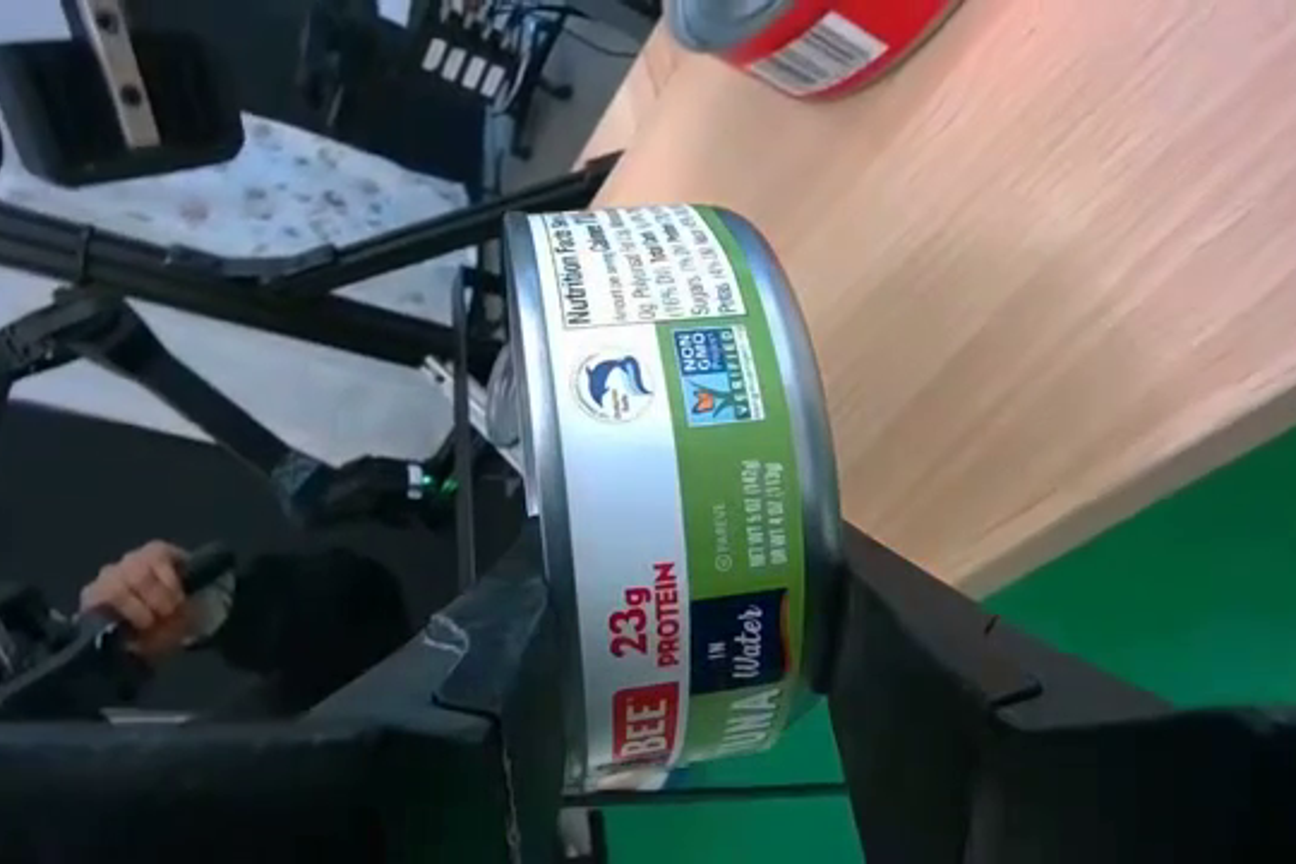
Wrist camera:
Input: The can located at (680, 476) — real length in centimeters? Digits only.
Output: 7.4
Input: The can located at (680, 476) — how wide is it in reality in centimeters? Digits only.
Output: 3.5
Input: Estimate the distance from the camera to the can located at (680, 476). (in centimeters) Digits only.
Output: 8.6
